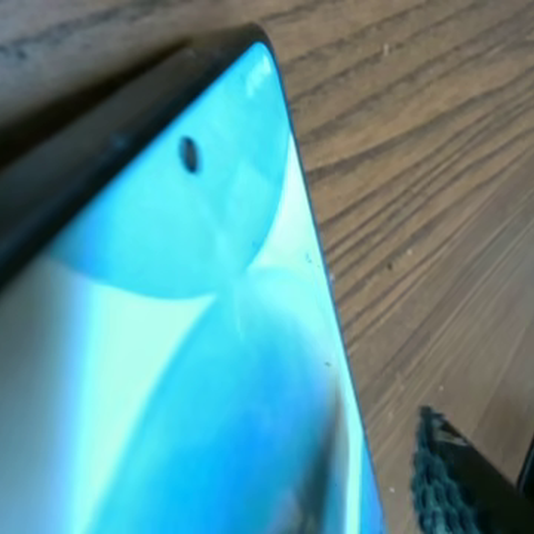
What move in the plane at right angles to the fingers makes the tool tip face the phone head-on? Reply in plain English.
=> The planar move that aligns the end effector with the phone is 1.1 inches to the left and 1.2 inches up.
